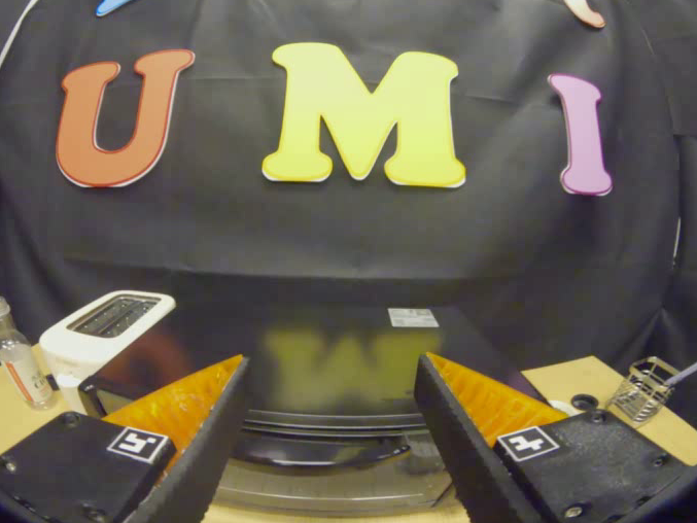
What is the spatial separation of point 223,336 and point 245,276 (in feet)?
0.833

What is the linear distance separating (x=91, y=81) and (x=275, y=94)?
410mm

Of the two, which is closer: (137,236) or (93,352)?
(93,352)

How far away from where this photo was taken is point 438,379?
0.124 meters

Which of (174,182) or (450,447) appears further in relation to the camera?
(174,182)

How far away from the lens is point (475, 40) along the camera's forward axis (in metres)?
0.489

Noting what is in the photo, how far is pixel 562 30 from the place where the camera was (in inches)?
18.83

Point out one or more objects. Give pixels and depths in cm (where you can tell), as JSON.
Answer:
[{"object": "small bottle", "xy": [16, 358]}, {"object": "wire basket", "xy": [641, 387]}, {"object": "white toaster", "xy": [101, 334], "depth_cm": 29.2}, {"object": "oven", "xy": [327, 373], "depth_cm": 23.6}]

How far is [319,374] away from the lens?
0.766 ft

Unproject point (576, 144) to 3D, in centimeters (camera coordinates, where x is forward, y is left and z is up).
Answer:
(51.0, -46.6, 25.5)

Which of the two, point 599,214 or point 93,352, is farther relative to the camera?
point 599,214

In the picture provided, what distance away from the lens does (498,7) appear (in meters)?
0.472

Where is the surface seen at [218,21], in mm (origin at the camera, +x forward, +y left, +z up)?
(424, 245, 516)

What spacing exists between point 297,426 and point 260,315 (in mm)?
182

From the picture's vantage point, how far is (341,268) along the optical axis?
53.4 centimetres

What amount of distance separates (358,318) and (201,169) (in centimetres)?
37.3

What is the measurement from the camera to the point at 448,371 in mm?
132

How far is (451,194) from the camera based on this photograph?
53.1cm
